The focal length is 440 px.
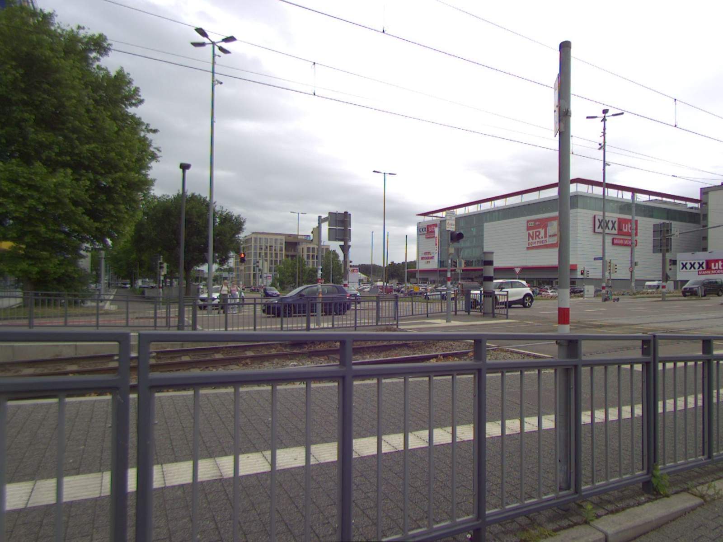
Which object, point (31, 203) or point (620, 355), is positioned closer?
point (620, 355)

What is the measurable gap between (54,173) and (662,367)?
27044mm

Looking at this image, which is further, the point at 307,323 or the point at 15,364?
the point at 307,323

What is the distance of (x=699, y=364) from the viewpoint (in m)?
7.07

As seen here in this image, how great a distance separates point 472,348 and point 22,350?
8881mm

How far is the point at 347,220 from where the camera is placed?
30514 millimetres

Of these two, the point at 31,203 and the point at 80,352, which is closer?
the point at 80,352

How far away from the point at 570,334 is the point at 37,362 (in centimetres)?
1140

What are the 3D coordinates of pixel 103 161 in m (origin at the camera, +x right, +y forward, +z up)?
(-15.01, 26.60, 6.11)

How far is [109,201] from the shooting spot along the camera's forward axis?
2747cm

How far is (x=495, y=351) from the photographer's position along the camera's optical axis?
28.7ft

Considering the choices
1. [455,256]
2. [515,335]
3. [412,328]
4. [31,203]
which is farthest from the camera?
[455,256]

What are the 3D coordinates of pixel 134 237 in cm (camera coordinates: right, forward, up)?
(-2262, 4557, 319)

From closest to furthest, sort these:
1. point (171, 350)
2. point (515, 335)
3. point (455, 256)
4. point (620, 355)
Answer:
point (620, 355), point (171, 350), point (515, 335), point (455, 256)

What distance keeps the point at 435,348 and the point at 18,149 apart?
30.6 meters

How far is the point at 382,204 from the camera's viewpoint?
145 ft

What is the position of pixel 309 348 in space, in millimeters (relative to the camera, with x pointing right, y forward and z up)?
(-1057, 9218, -1531)

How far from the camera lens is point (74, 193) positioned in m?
25.3

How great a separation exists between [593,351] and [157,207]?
45518 mm

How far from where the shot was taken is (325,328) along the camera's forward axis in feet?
40.3

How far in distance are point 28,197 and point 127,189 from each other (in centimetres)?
531

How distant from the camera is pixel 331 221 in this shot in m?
30.0

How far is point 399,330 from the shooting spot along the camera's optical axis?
1179 centimetres
